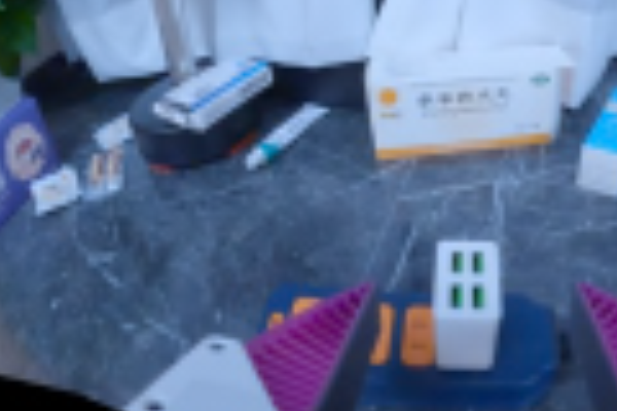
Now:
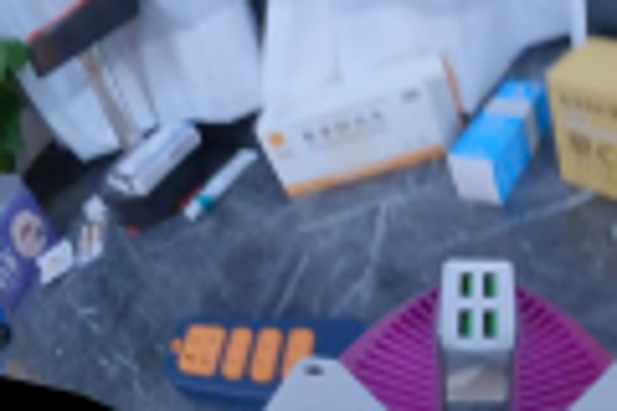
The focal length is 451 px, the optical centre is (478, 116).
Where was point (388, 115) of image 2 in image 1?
[513, 94]
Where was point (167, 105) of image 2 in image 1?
[229, 37]
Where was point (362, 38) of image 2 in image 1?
[490, 13]
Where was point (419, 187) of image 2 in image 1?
[530, 171]
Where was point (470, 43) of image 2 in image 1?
[593, 42]
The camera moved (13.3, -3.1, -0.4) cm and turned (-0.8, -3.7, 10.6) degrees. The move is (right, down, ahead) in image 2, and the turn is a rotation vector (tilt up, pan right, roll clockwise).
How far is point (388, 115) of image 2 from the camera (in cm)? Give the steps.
In image 1: (513, 94)
Lens distortion: small
Without the rotation = (513, 94) rotated by (0.8, 3.7, -10.6) degrees = (537, 79)
Parallax in x = 537 - 388 = 149 px
Pixels from centre = 537 - 478 = 59 px
Depth = (focal length * move right - pixels from centre * move ahead) / parallax = (451 * 13.3 - 59 * (-0.4)) / 149 = (5998.3 - (-23.6)) / 149 = 6021.9 / 149 = 40.4 cm
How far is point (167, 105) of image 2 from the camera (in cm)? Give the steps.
In image 1: (229, 37)
Lens distortion: too large to triangulate
Depth by eye ~ 47.6 cm
